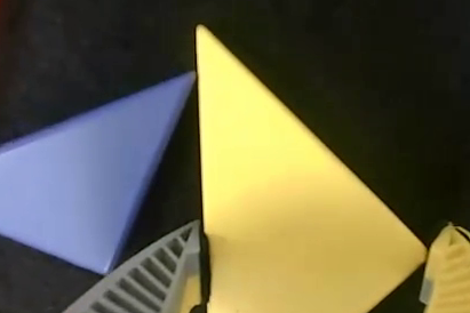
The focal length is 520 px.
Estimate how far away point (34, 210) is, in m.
0.116
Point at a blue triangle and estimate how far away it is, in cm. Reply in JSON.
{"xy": [61, 191], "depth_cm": 11.4}
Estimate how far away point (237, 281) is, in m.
0.121
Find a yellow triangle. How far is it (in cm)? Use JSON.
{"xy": [308, 248], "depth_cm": 11.8}
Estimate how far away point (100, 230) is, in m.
0.117
